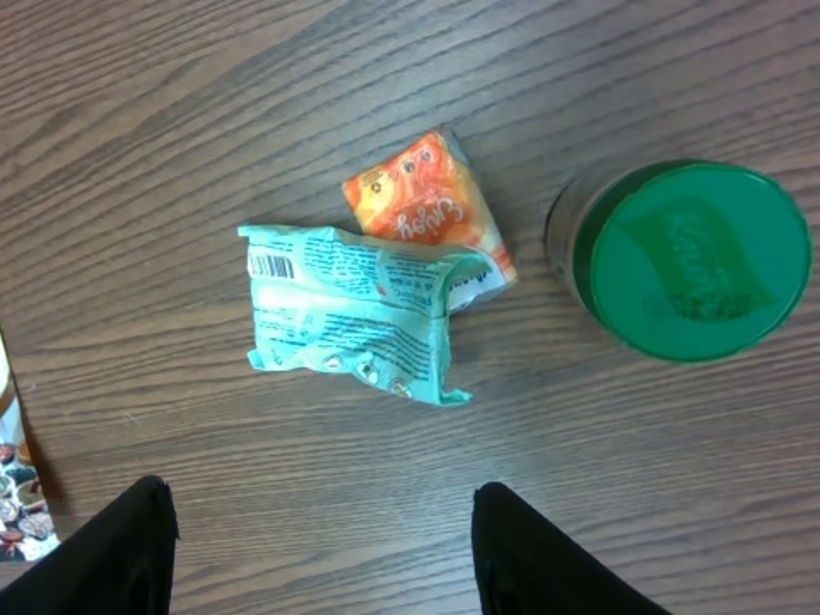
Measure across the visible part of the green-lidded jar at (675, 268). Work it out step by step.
True span ≈ 6.5 cm
Edges: (665, 359), (688, 158)
Span in pixels = √((688 − 665)² + (359 − 158)²) = 202 px
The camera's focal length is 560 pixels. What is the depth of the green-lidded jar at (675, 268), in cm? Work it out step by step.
Depth = focal length × true span / span in pixels = 560 × 6.5 / 202 = 18.0 cm
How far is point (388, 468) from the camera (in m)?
0.309
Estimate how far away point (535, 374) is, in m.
0.280
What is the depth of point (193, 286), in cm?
30.4
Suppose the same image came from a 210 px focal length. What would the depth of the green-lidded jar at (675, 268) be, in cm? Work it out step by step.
Depth = focal length × true span / span in pixels = 210 × 6.5 / 202 = 6.8 cm
